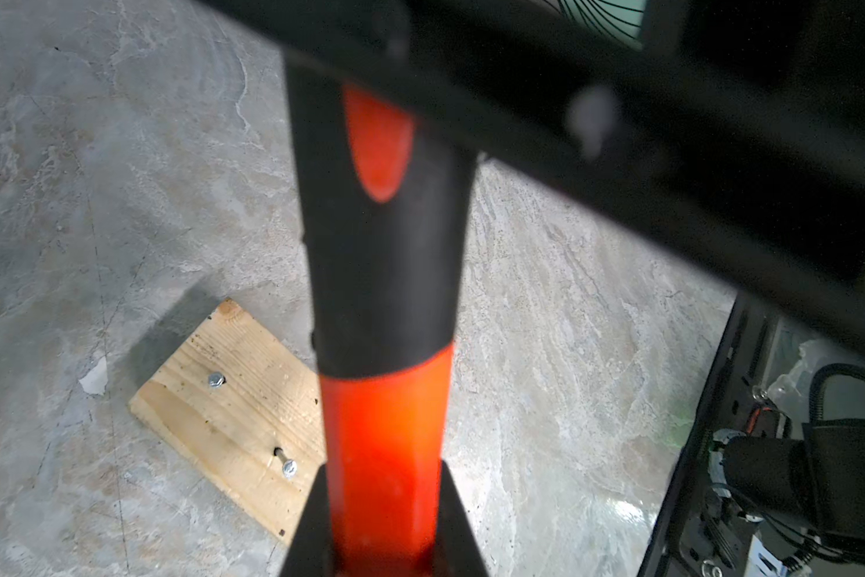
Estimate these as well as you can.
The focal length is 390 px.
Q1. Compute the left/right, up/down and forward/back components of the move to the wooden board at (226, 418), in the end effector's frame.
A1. Move 3.6 in to the left, 3.7 in down and 4.0 in forward.

